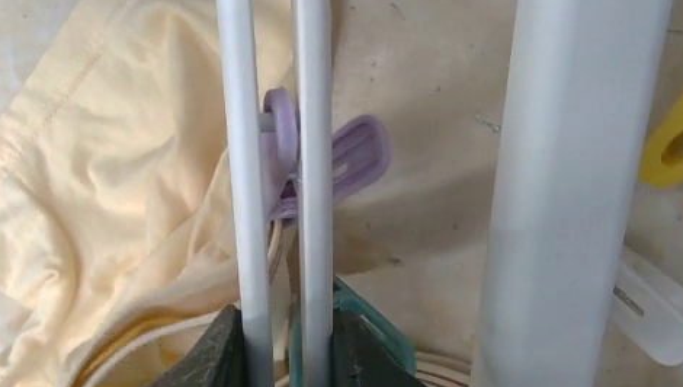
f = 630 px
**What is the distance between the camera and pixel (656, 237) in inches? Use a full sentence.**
The photo places pixel (656, 237) at a depth of 7.6 in.

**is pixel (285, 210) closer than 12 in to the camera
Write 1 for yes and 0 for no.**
1

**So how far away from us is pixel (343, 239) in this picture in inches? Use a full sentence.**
The depth of pixel (343, 239) is 8.5 in.

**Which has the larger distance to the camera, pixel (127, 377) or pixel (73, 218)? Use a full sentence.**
Measured from the camera, the farther of pixel (127, 377) and pixel (73, 218) is pixel (73, 218).

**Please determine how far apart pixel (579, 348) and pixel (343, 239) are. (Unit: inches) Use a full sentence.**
The real-world distance between pixel (579, 348) and pixel (343, 239) is approximately 3.9 in.

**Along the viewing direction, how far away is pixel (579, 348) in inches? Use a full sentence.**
The photo places pixel (579, 348) at a depth of 5.2 in.

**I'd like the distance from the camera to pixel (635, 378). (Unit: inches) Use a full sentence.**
Pixel (635, 378) appears at a camera distance of 8.0 in.

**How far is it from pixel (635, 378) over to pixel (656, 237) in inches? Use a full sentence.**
The estimated distance from pixel (656, 237) to pixel (635, 378) is 1.8 in.

